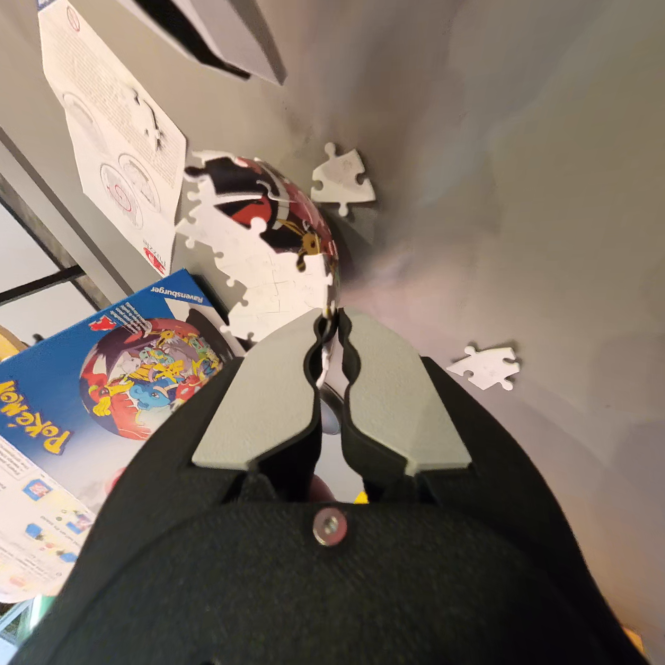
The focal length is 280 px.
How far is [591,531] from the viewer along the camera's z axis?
7.58 inches

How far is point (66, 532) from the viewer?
13.28 inches

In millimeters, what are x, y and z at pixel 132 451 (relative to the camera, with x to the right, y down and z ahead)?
(-189, 113, 264)

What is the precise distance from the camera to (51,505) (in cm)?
32.5

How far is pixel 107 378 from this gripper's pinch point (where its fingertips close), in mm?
239

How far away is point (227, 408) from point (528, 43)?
14.8 cm

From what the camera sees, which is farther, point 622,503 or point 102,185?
point 102,185

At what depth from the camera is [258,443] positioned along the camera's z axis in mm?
67

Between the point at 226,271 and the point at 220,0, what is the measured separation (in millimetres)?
141

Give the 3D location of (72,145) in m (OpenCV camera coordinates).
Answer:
(-0.277, -0.199, 0.297)

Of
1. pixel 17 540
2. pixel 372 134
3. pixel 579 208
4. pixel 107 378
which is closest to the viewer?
pixel 579 208

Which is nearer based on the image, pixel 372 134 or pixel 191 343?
pixel 372 134

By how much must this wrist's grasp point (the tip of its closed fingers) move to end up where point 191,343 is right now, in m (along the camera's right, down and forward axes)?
(-0.145, 0.021, 0.144)

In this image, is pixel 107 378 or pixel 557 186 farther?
pixel 107 378

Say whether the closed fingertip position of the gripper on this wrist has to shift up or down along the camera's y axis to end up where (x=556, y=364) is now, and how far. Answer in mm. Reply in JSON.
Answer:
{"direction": "down", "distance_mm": 27}

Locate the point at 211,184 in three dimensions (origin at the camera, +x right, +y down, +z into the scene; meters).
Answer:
(-0.046, -0.057, 0.107)

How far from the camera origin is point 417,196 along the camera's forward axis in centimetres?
13.6

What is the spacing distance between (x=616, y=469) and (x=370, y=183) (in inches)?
8.19

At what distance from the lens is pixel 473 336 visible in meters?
0.16

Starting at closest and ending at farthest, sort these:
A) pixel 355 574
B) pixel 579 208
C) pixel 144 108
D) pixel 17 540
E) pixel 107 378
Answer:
1. pixel 355 574
2. pixel 579 208
3. pixel 144 108
4. pixel 107 378
5. pixel 17 540

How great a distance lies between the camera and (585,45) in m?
0.09

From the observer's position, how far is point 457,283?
0.487 ft

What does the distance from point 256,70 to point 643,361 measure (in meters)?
0.20

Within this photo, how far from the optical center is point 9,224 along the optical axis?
10.597 ft

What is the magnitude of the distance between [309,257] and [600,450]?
191 millimetres

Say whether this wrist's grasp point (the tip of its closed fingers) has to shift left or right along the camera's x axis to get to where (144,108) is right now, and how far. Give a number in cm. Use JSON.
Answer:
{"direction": "left", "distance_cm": 13.8}

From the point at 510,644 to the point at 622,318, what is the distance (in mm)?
135
